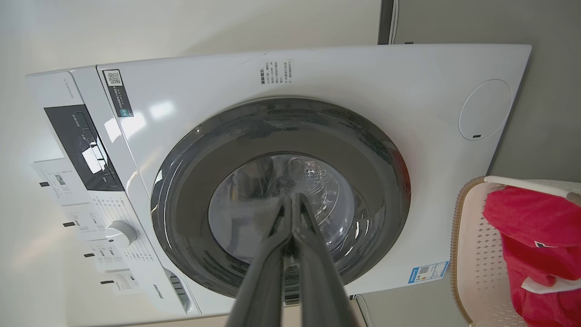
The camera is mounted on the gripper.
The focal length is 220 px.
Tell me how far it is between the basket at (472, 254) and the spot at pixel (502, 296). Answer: 107 mm
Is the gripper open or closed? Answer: Closed, or nearly so
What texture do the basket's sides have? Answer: Perforated with small holes
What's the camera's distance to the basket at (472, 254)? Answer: 394 mm
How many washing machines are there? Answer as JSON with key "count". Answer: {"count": 1}
